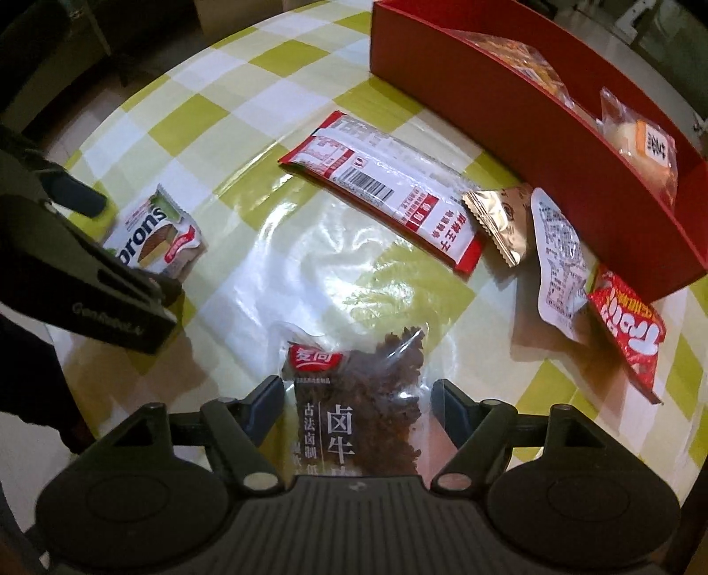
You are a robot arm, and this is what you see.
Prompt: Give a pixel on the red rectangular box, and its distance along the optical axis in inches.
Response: (509, 132), 6.8 inches

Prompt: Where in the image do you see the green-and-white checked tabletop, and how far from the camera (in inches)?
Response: (274, 70), 8.8 inches

